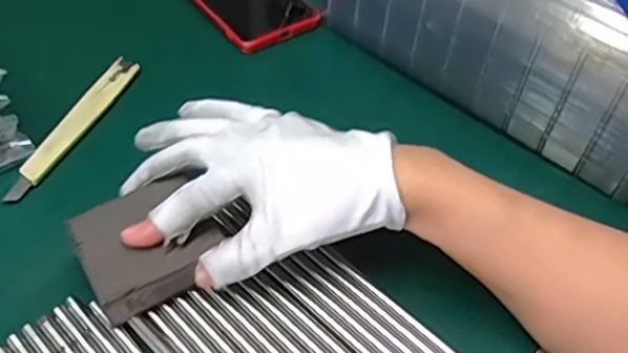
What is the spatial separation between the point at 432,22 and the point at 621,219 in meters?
0.18

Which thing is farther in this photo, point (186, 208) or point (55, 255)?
point (55, 255)

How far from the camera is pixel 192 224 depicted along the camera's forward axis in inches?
12.99

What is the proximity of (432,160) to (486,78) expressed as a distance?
131 mm

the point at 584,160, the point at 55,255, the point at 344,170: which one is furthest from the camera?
the point at 584,160

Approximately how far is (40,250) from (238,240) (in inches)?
4.95

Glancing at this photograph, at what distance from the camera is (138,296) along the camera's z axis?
325 millimetres

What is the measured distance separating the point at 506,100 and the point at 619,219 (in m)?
0.11

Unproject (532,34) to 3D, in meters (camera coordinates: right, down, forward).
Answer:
(0.134, -0.087, 0.394)

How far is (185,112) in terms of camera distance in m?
0.40

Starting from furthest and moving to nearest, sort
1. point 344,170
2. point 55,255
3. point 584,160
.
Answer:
point 584,160, point 55,255, point 344,170

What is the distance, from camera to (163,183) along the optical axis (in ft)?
1.18

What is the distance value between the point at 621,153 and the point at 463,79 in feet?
0.37

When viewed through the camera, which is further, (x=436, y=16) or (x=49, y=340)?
(x=436, y=16)

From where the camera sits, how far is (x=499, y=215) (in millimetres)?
325

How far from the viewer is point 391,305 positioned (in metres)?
0.36

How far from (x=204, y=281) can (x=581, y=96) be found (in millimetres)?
253

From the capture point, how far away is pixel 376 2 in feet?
1.54

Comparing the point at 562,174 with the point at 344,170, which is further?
the point at 562,174

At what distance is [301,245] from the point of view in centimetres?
32.6

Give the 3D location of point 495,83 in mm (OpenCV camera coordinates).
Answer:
(123, -63, 435)

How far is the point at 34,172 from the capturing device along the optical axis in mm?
397

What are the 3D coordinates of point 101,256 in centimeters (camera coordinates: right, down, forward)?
(-10.9, 4.1, 32.9)
